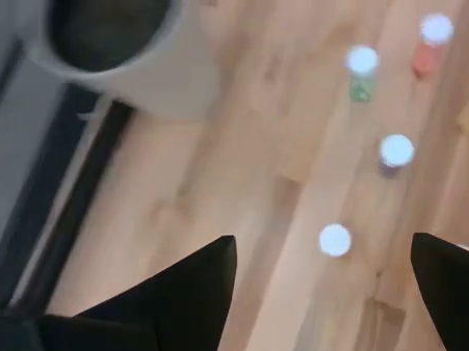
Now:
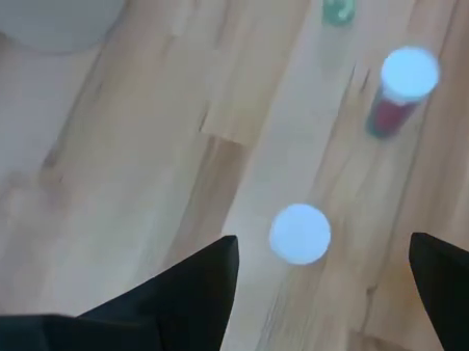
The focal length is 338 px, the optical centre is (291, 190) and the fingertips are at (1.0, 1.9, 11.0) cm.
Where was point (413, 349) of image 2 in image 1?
[404, 308]
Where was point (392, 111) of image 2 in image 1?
[389, 168]
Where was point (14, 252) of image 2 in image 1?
[162, 249]
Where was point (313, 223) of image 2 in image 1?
[343, 232]
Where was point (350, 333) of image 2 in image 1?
[366, 300]
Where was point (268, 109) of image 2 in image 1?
[314, 159]
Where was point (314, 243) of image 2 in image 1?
[342, 243]
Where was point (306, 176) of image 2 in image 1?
[339, 200]
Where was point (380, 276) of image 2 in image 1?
[385, 264]
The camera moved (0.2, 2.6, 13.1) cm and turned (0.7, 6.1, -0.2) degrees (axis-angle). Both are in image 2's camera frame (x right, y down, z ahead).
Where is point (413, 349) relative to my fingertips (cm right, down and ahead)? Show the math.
Match in image 1: (404, 308)
Lens distortion: small
Without the rotation = (404, 308) rotated by (-0.7, -6.1, 0.2) degrees = (365, 309)
Shift in x = 365 - 413 = -48 px
Pixels from centre = 365 - 291 = 74 px
Depth = (focal length · move right - pixels from centre · move ahead) / shift = (338 · 0.2 - 74 · 13.1) / (-48) = (67.6 - 969.4) / (-48) = -901.8 / (-48) = 18.8 cm
Right of the camera = (x - centre x) · depth / focal length = (413 - 291) · 18.8 / 338 = 6.8 cm
Down from the camera = (y - centre y) · depth / focal length = (349 - 190) · 18.8 / 338 = 8.8 cm
Offset = (right, down, depth) - fingertips = (6.8, 8.8, 18.8) - (1.0, 1.9, 11.0) = (5.8, 6.9, 7.8) cm
Is that point where the fingertips would close? no
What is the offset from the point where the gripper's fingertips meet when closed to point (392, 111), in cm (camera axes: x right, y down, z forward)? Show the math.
Match in image 1: (389, 168)
Lens distortion: small
Without the rotation = (389, 168) rotated by (-0.7, -6.1, 0.2) degrees = (351, 173)
Shift in y = 173 - 111 = 62 px
Pixels from centre = 173 - 190 = -17 px
Depth = (focal length · move down - pixels from centre · move ahead) / shift = (338 · 2.6 - (-17) · 13.1) / 62 = (878.8 - (-222.7)) / 62 = 1101.5 / 62 = 17.8 cm
Right of the camera = (x - centre x) · depth / focal length = (392 - 291) · 17.8 / 338 = 5.3 cm
Down from the camera = (y - centre y) · depth / focal length = (111 - 190) · 17.8 / 338 = -4.2 cm
Offset = (right, down, depth) - fingertips = (5.3, -4.2, 17.8) - (1.0, 1.9, 11.0) = (4.3, -6.1, 6.8) cm
Is that point where the fingertips would close? no
